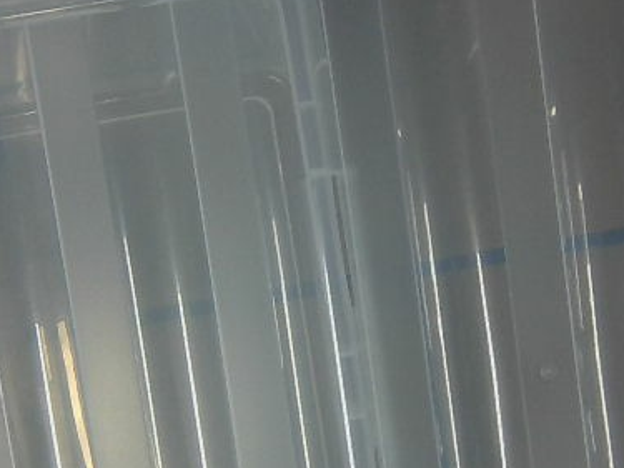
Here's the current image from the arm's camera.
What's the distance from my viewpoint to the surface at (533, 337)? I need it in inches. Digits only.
19.4
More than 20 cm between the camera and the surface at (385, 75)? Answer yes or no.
Yes.
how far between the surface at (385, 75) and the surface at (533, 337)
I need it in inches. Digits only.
7.6
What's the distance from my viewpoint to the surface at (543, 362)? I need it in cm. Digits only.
49.2
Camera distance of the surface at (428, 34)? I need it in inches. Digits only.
19.2
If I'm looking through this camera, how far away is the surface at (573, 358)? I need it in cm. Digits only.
49.0
